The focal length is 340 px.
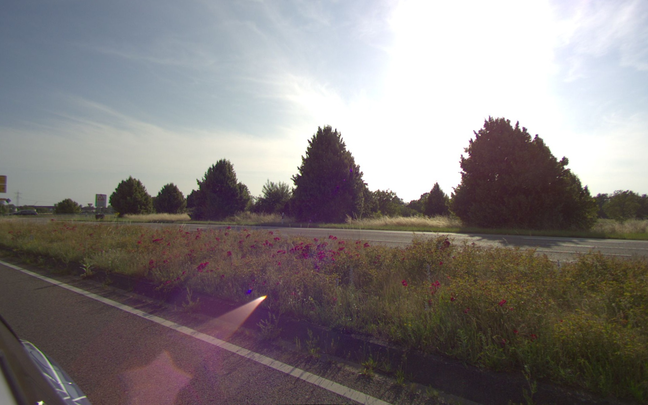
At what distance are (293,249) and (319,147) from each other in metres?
24.7

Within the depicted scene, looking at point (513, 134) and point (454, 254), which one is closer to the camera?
point (454, 254)

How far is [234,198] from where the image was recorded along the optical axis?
138ft

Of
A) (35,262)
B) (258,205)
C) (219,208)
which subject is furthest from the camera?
(258,205)

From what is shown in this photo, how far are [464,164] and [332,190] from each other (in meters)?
11.2

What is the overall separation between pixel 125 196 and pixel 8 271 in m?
60.4

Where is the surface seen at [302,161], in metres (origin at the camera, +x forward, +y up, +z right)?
(34.11, 3.91, -1.68)

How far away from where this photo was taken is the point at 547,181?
71.7ft

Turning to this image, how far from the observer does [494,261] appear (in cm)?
543

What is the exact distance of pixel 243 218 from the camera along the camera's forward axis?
124 ft

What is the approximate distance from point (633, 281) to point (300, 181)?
2761 centimetres

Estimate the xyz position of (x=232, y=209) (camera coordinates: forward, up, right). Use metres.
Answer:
(40.76, -0.93, -10.47)

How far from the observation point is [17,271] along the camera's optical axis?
327 inches

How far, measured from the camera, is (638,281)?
3559 millimetres

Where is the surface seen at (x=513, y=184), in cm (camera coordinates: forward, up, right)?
(2197, 105, 1269)

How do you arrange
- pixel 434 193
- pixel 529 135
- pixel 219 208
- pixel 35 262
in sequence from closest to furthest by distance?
pixel 35 262 → pixel 529 135 → pixel 219 208 → pixel 434 193

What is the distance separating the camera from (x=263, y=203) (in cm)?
5881

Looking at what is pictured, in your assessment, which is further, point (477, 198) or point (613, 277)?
point (477, 198)

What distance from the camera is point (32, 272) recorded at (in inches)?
314

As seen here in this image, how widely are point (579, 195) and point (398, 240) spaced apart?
17410 mm

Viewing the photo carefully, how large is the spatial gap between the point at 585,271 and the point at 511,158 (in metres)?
20.5

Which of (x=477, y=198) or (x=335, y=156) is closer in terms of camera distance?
(x=477, y=198)

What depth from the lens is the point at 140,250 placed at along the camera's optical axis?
8103 millimetres
